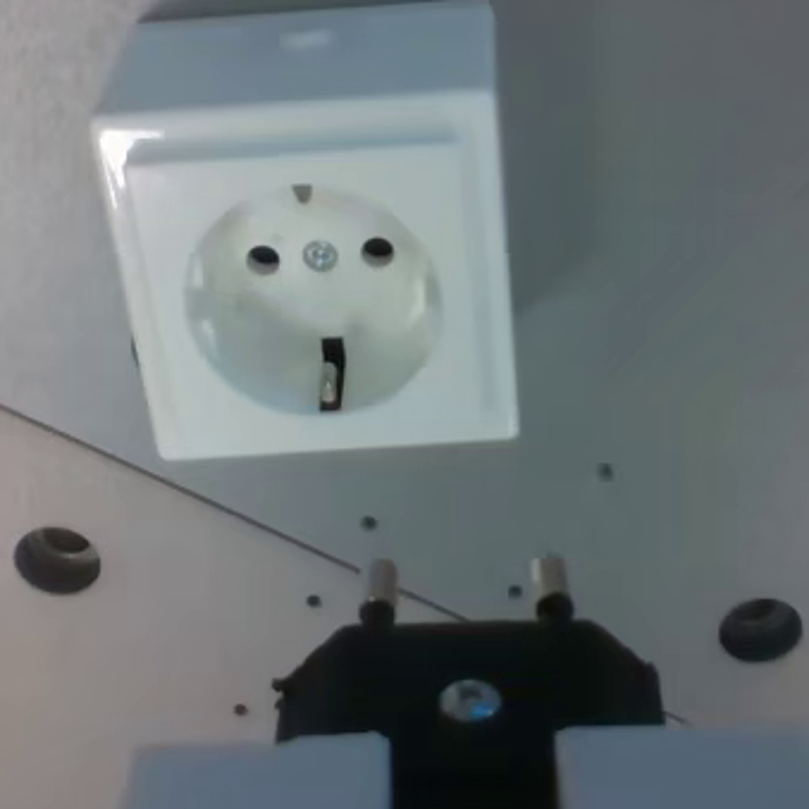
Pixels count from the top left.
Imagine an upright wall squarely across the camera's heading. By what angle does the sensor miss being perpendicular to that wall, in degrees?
30
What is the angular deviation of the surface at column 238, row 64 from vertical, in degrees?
3
